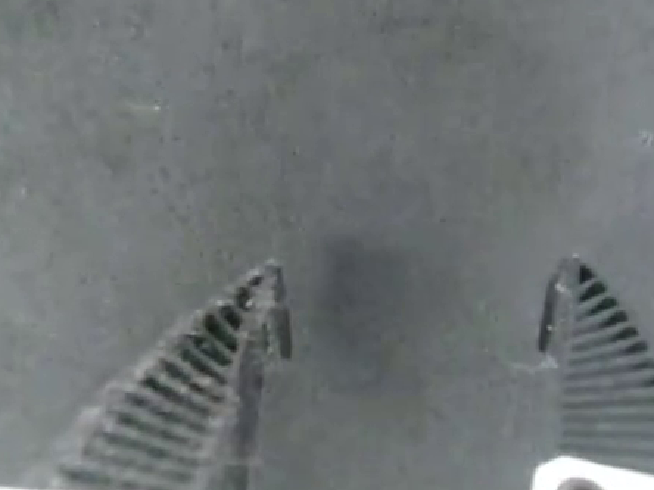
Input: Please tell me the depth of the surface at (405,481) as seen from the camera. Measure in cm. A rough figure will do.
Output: 16 cm
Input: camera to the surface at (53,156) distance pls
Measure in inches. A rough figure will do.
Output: 5 in
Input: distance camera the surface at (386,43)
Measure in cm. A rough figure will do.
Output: 14 cm
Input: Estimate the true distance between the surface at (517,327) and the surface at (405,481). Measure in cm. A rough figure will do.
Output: 4 cm
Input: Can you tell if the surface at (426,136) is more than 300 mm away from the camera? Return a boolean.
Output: False
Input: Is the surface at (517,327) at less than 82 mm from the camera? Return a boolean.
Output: False
